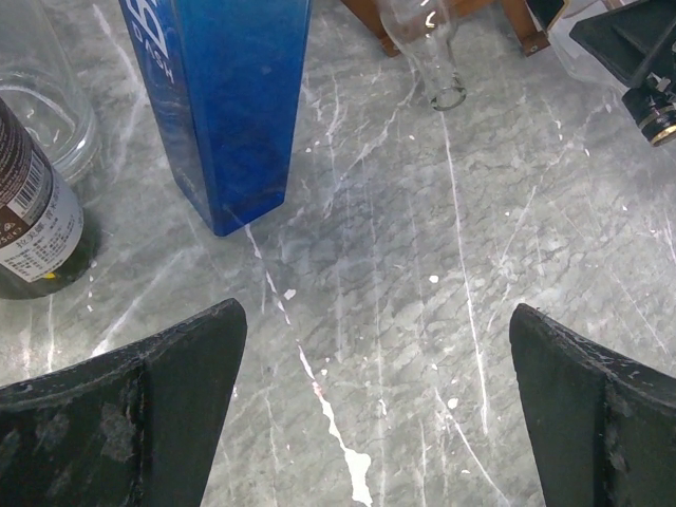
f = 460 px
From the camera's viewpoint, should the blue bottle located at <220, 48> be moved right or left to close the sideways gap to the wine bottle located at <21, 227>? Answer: left
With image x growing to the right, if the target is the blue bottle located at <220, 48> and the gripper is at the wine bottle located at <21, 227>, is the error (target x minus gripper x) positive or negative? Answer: positive
